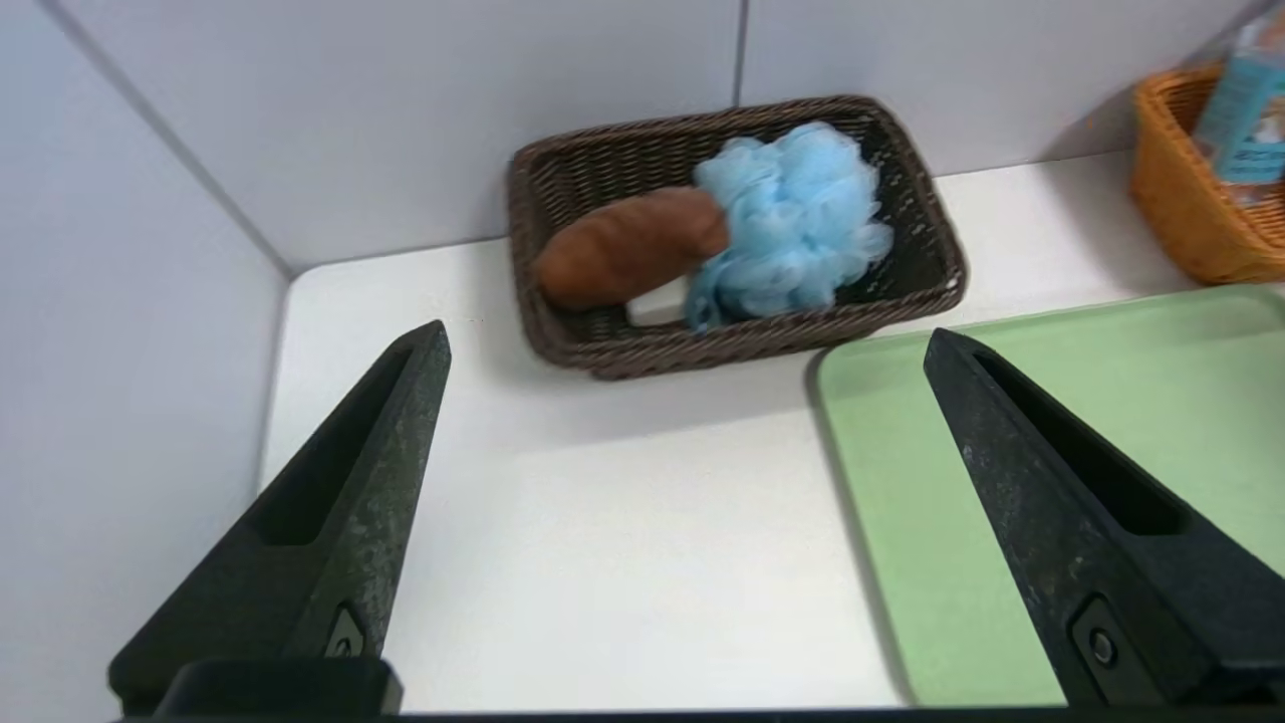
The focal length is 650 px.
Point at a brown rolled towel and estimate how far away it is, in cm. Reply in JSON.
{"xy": [627, 246], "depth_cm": 43.2}
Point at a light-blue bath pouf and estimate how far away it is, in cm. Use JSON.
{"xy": [792, 222], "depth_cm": 44.2}
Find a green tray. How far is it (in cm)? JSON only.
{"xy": [1124, 389], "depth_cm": 48.0}
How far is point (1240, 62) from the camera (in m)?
0.481
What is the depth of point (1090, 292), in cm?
52.5
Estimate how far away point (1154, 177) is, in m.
0.524
